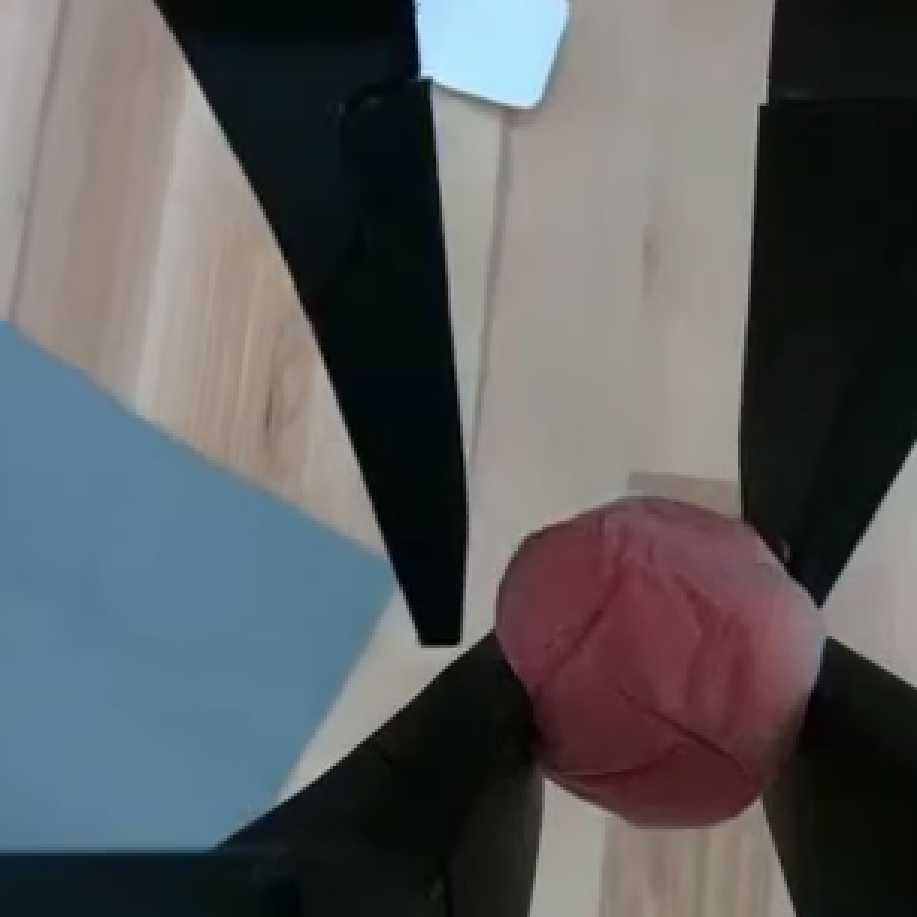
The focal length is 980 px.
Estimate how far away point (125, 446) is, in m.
0.248
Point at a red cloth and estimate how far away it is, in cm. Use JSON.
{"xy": [658, 627], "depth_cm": 8.4}
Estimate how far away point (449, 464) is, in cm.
8.5
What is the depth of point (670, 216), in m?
0.283
